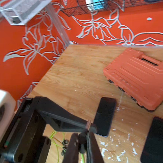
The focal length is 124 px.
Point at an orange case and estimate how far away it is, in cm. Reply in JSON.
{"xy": [143, 83], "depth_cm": 46.4}
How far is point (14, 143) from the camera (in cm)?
14.4
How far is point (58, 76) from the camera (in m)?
0.800
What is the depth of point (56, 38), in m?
0.958
